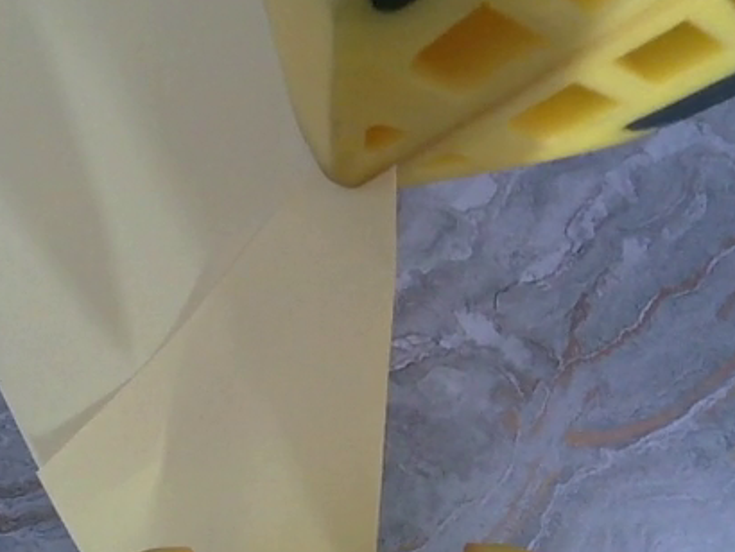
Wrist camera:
- distance camera to the spot at (x=334, y=466): 5.1 inches
- viewer distance to the spot at (x=601, y=551): 5.1 inches
- the spot at (x=355, y=500) camera range: 5.0 inches
- distance camera to the spot at (x=121, y=483): 5.3 inches
- the spot at (x=393, y=337) observed depth: 5.7 inches
- the spot at (x=181, y=47) depth from viewpoint: 6.4 inches
